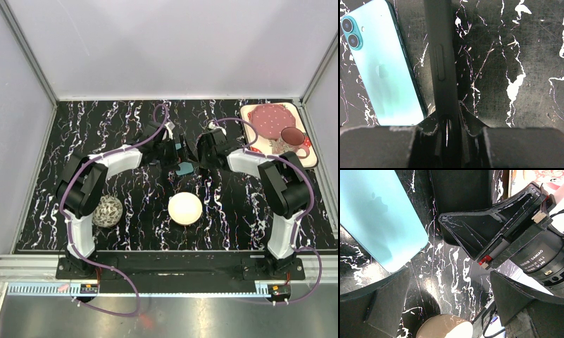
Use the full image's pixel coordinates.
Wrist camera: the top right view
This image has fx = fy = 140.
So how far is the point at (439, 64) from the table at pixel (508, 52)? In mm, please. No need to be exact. approximately 82 mm
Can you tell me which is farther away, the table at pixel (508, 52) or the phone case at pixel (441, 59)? the table
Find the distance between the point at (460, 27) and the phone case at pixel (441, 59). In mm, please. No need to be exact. approximately 77 mm
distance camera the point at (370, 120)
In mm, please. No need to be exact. approximately 195 mm
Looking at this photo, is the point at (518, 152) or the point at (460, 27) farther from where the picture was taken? the point at (460, 27)
